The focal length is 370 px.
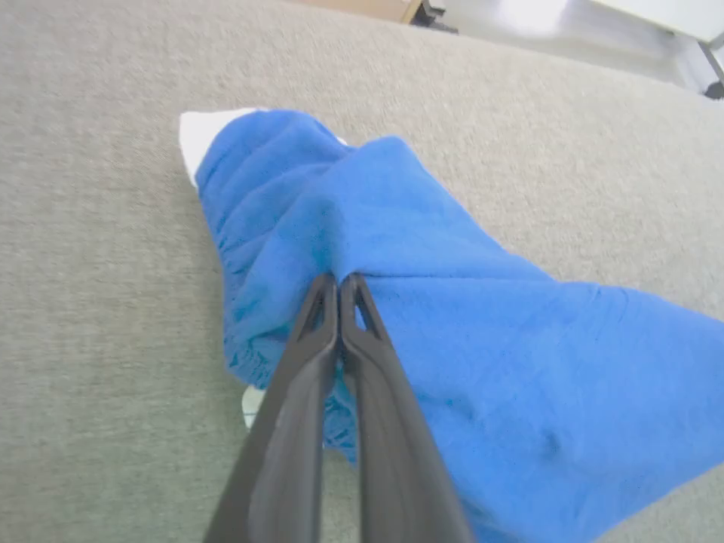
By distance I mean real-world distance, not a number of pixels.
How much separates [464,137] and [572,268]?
103 millimetres

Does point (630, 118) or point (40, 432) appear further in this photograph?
point (630, 118)

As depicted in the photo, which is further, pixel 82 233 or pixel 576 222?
pixel 576 222

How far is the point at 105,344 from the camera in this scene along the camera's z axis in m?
0.127

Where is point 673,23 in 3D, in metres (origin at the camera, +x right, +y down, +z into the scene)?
(0.954, -0.759, 1.125)

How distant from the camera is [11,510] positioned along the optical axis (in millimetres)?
105

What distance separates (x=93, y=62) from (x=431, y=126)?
0.184 metres

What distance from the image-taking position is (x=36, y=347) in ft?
0.388

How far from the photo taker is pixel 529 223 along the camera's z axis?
231 mm

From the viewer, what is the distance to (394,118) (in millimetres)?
217

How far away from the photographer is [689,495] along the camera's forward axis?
0.749ft

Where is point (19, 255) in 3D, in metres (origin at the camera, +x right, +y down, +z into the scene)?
(-0.128, -0.006, 0.124)

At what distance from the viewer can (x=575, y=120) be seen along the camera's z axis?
0.291m

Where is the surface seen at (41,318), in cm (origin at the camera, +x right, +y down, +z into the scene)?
(-11.6, 1.7, 12.1)

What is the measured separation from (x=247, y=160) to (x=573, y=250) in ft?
0.667

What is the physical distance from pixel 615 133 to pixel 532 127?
0.310 feet

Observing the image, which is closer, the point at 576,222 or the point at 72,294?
the point at 72,294

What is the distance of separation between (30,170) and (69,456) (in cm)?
11.1

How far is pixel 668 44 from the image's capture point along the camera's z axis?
1302 millimetres

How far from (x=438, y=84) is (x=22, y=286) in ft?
0.821

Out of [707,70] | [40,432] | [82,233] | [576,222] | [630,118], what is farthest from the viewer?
[707,70]

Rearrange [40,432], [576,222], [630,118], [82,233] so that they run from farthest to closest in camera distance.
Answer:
1. [630,118]
2. [576,222]
3. [82,233]
4. [40,432]

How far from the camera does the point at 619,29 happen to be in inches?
47.09
